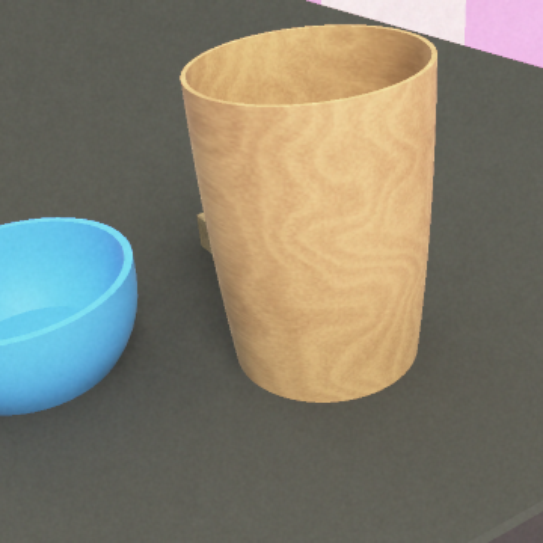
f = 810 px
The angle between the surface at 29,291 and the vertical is 27°.
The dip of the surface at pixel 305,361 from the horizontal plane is 85°.
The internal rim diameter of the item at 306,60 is 3.3 inches.
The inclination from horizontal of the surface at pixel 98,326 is 87°.
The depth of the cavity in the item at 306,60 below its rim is 4.5 inches.
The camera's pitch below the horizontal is 31°.
